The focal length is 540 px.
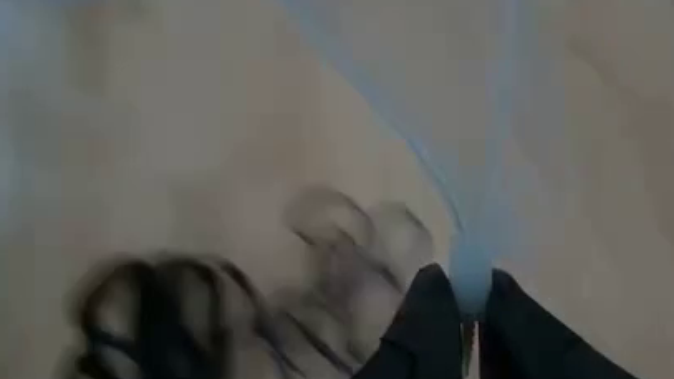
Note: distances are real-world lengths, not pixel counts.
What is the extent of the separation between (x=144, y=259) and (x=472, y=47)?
22.8cm

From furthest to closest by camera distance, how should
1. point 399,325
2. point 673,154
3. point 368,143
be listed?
point 368,143, point 673,154, point 399,325

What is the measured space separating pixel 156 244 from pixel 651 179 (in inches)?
10.89

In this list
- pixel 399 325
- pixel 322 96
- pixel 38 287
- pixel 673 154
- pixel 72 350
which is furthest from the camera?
pixel 38 287

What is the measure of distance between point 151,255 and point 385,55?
0.599 feet

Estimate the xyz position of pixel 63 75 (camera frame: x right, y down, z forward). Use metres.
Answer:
(-0.193, -0.081, 0.414)

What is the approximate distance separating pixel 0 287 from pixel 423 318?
38.7 cm

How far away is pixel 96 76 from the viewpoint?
1.312ft

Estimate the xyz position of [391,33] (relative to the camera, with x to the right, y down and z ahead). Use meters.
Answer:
(0.032, -0.089, 0.309)

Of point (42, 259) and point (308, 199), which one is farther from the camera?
point (42, 259)

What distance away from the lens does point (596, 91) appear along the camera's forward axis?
251mm

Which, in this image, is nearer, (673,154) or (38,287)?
(673,154)

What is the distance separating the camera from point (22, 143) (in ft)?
1.354

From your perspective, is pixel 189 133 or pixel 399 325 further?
pixel 189 133

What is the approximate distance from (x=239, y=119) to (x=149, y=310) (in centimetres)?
12.1

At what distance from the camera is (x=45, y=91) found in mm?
417

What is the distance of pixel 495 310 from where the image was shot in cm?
7.8

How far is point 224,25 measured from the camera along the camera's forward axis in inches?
14.32

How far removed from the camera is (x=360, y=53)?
12.37 inches

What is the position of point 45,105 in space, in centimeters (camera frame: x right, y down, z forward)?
(-20.5, -6.0, 41.4)

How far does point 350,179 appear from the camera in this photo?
11.65 inches

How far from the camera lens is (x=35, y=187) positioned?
0.395 m

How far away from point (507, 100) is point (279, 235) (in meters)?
0.144
